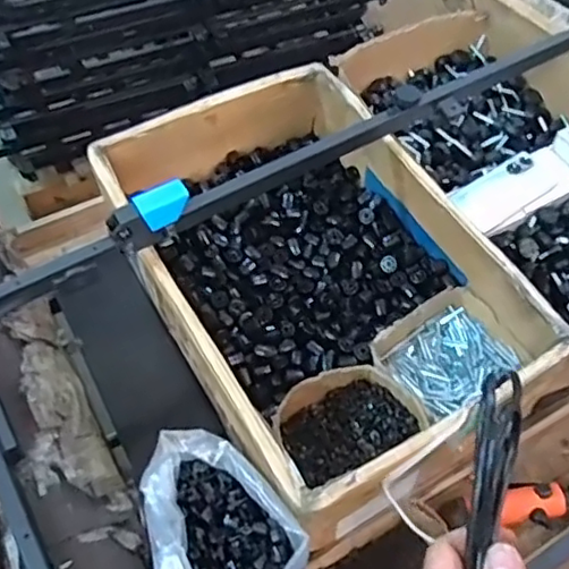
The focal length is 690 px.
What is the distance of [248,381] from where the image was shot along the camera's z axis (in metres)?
0.828

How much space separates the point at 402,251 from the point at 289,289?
0.517 feet

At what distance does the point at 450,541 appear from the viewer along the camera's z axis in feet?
1.452

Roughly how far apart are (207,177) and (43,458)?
0.473 meters

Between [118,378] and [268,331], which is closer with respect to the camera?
[268,331]

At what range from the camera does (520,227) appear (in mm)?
932

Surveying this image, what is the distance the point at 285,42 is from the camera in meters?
2.114

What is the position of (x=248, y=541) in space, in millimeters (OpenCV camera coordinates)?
(-33, 239, 650)

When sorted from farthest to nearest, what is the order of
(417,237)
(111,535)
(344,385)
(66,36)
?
1. (66,36)
2. (417,237)
3. (344,385)
4. (111,535)

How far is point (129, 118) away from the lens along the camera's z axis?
189.8 centimetres

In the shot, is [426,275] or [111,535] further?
[426,275]

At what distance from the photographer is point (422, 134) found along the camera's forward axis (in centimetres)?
104.4

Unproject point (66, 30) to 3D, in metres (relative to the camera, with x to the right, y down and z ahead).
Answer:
(-0.485, -0.567, 1.546)

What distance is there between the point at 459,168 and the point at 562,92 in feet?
0.662

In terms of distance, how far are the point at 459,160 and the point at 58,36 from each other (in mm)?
995

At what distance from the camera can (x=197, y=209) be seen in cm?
91.8

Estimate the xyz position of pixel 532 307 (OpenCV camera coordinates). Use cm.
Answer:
(27.0, 2.5, 73.7)

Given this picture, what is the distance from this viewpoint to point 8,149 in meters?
1.775

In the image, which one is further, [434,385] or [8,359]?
[434,385]

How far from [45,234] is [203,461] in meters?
0.508

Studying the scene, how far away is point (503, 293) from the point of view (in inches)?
30.78

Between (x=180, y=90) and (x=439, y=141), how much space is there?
1.050 meters

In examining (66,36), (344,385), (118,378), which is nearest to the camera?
(344,385)
